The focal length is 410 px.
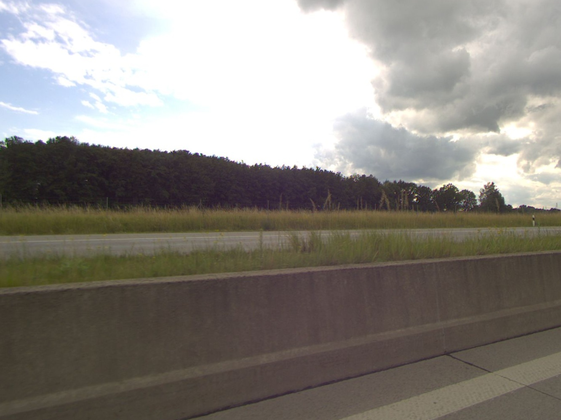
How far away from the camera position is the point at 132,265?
12.5ft

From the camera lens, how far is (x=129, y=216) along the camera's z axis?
80.1 feet

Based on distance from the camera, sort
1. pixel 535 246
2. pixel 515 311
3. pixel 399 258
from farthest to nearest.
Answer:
pixel 535 246 > pixel 515 311 > pixel 399 258

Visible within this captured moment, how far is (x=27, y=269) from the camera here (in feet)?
10.4

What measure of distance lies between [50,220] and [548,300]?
22743 mm

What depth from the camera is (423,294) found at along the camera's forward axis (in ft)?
13.8

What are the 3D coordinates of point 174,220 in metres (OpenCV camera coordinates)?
(-6.37, 0.58, 25.30)

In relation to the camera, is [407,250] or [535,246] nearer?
[407,250]

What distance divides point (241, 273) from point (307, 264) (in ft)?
2.53

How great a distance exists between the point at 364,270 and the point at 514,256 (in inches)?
95.8

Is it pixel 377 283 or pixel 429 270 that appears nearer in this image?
pixel 377 283

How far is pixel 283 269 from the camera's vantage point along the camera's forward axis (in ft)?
11.5

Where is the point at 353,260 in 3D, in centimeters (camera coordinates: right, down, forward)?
(73, 48, 406)

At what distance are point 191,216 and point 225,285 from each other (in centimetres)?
2291

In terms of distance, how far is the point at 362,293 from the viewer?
150 inches

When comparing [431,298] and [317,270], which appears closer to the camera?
[317,270]

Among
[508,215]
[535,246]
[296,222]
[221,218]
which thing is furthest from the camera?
[508,215]

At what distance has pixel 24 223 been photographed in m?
21.3

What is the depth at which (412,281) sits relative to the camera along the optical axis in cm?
414

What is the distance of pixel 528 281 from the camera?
16.7 ft

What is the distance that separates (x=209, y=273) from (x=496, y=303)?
3520 mm

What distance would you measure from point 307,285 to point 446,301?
1.76 meters

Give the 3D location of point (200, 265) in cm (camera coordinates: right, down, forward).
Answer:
(-73, 48, 383)
